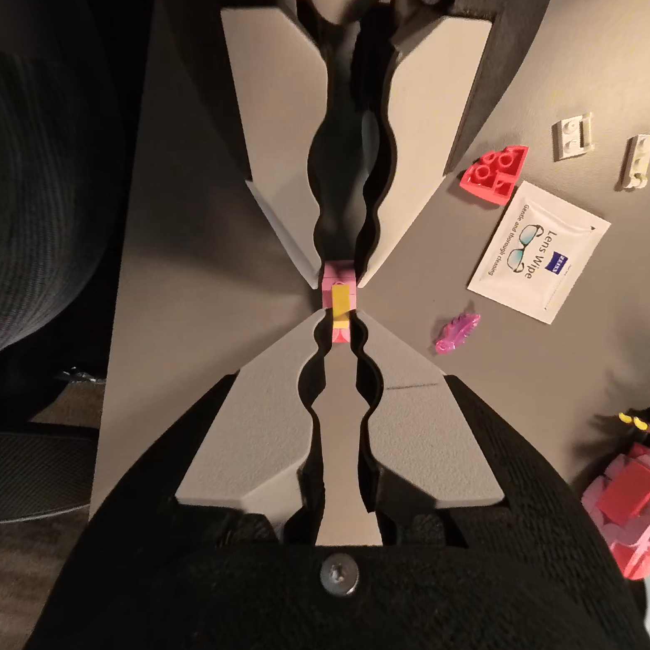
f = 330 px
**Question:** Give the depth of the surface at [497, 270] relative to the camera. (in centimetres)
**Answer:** It's 16.7 centimetres away.

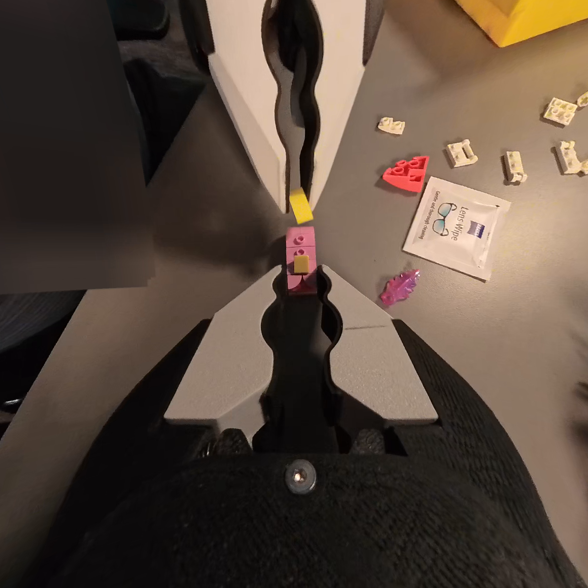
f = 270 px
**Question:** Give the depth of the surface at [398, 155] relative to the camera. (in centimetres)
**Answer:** It's 17.5 centimetres away.

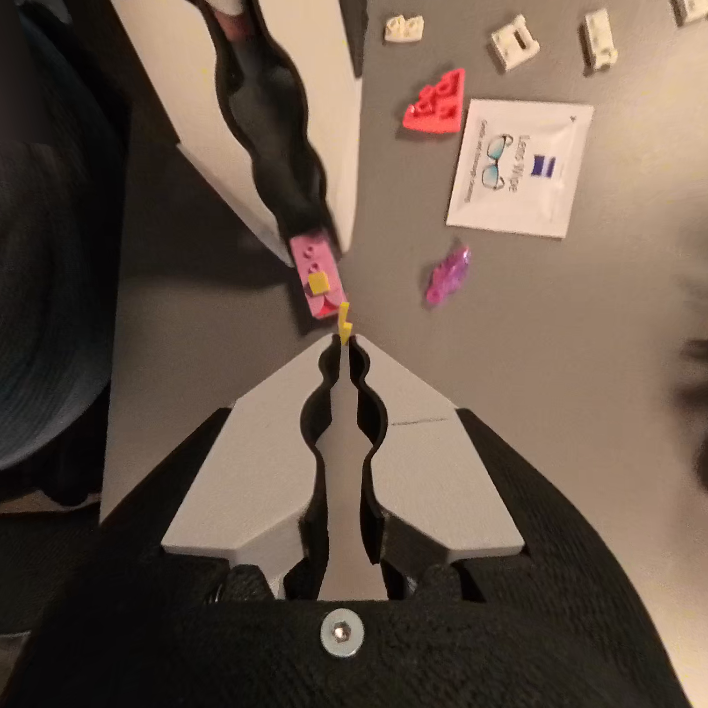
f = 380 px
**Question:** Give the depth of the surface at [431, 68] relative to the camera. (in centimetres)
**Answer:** It's 18.2 centimetres away.

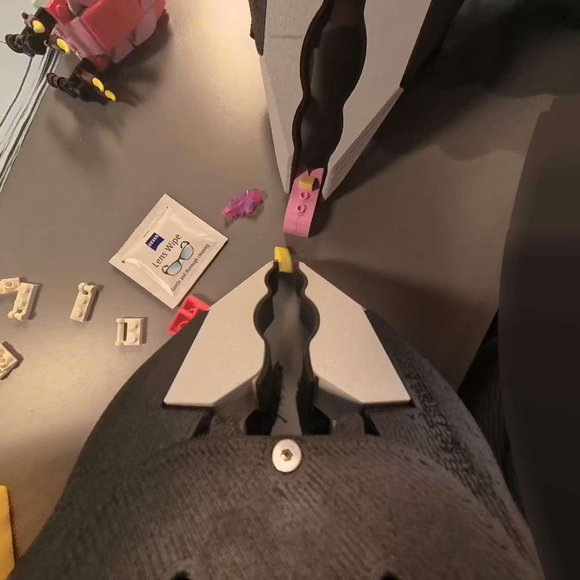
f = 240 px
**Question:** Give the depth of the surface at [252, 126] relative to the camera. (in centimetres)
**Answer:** It's 16.1 centimetres away.

